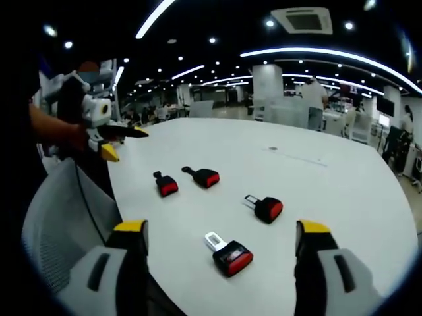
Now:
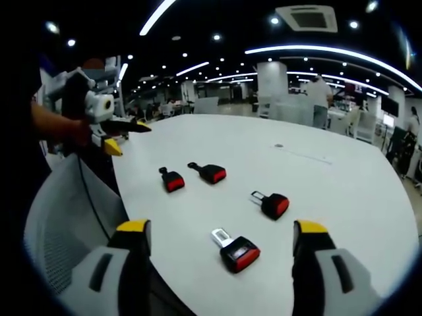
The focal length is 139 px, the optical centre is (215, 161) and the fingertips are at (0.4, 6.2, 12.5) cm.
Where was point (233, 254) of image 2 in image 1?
[225, 259]
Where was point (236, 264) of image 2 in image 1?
[228, 268]
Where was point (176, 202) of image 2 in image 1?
[170, 206]
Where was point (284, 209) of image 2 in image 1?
[278, 213]
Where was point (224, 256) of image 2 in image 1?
[217, 260]
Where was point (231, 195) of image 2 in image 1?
[224, 199]
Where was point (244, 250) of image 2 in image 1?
[237, 254]
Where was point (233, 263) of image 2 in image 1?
[225, 267]
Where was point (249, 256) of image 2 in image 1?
[242, 260]
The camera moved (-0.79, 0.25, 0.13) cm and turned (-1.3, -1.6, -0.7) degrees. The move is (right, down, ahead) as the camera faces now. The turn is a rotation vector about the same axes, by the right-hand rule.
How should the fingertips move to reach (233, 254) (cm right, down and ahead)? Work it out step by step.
Same point in image 1: (225, 259)
Lens distortion: too large to triangulate
Estimated depth ≈ 16.6 cm
Right of the camera ≈ 2.5 cm
Down from the camera ≈ 13.5 cm
Offset = (right, down, depth) - fingertips = (2.5, 13.5, 16.6) - (0.4, 6.2, 12.5) = (2.1, 7.3, 4.1) cm
Would the fingertips close on that exact spot? no
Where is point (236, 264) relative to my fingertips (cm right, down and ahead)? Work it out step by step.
Same point in image 1: (228, 268)
Lens distortion: too large to triangulate
Estimated depth ≈ 15.4 cm
Right of the camera ≈ 2.9 cm
Down from the camera ≈ 14.5 cm
Offset = (right, down, depth) - fingertips = (2.9, 14.5, 15.4) - (0.4, 6.2, 12.5) = (2.5, 8.3, 2.9) cm
Would the fingertips close on that exact spot? no
